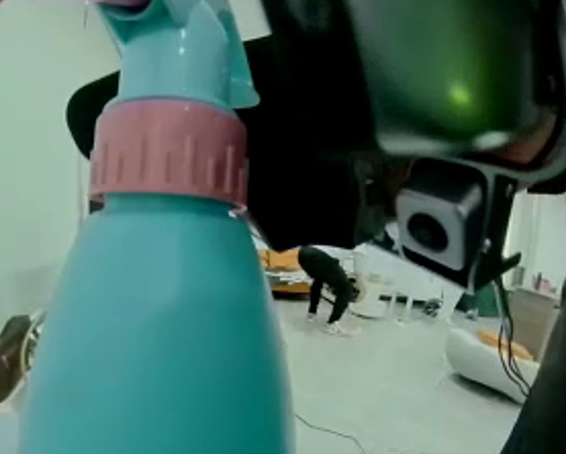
viewer distance to the spray bottle located at <152, 426>	4.8 centimetres.
Euclidean distance the ribbed pink collar located at <168, 156> to the spray bottle located at <152, 426>	6.0 centimetres.
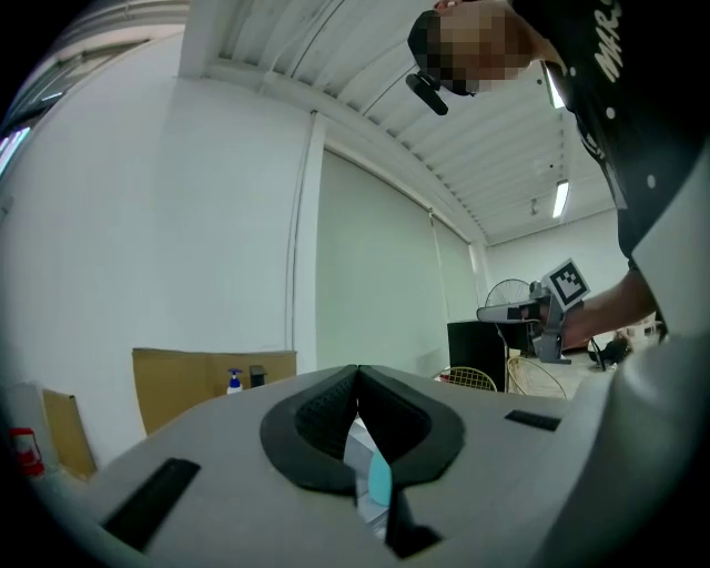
viewer distance to point <365, 320>	113.6 centimetres.
Euclidean distance point <365, 320> to point <475, 277>	323.2 centimetres.
